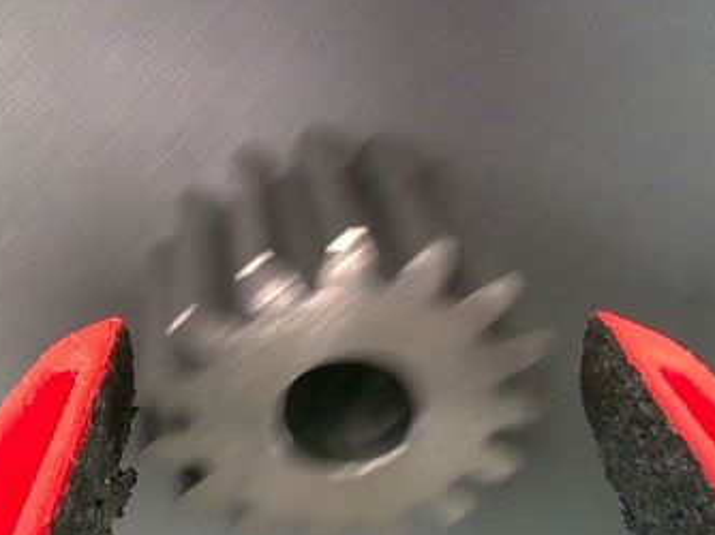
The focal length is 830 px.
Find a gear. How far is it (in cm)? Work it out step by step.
Pixel: (330, 399)
Endpoints: (170, 317), (526, 369)
Apparent size = sqrt((526 - 170)**2 + (369 - 317)**2) = 360 px
True size ~ 3.8 cm
Distance from the camera = focal length * true size / apparent size = 830 * 3.8 / 360 = 8.8 cm
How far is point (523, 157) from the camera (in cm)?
10.2
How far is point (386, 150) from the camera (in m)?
0.099
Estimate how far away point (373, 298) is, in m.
0.080
